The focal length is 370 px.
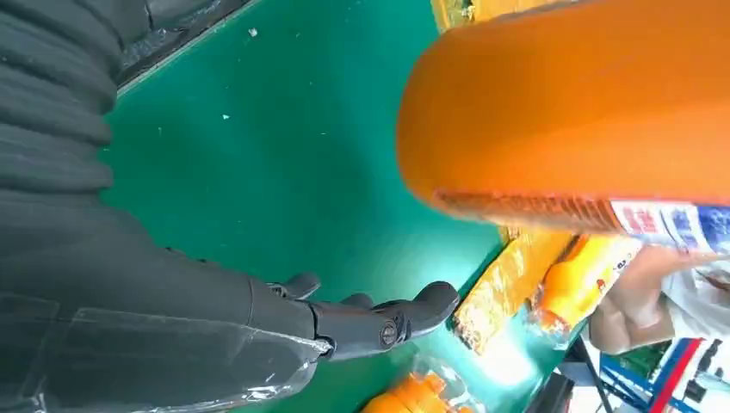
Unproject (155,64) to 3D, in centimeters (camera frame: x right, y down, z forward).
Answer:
(-9.5, -6.6, 16.8)

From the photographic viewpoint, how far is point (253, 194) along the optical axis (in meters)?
0.220

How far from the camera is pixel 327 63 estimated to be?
8.62 inches

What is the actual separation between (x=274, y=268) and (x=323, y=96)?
0.115 m

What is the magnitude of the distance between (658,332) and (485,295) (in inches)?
25.04

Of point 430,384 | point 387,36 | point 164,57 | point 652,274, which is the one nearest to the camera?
point 164,57

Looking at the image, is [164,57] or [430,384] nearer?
[164,57]

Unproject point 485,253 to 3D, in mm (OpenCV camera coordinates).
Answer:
(133, 49, 411)

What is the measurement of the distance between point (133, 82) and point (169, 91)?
15 mm

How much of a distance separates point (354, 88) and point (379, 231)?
11.3 cm

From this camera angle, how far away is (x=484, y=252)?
1.339 ft

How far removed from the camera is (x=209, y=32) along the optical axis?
0.177 m

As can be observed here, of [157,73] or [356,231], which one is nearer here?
[157,73]

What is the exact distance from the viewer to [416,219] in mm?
318

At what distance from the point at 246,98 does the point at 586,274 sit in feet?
1.546

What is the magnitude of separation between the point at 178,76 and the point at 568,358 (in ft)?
2.810

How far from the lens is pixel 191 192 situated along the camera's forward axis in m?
0.198

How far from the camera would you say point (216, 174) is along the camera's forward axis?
202 mm

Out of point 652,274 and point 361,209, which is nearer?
point 361,209

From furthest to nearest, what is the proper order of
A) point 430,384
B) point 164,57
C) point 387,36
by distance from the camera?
point 430,384, point 387,36, point 164,57

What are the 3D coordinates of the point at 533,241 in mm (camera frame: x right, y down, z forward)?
(209, 40, 462)

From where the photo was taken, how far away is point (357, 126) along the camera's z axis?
248 mm

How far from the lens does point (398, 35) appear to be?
242 millimetres
